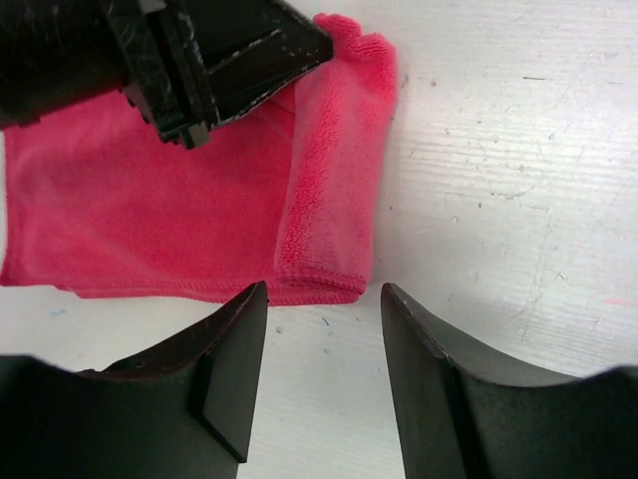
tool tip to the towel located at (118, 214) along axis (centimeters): 9.0
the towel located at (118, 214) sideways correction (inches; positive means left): 5.1
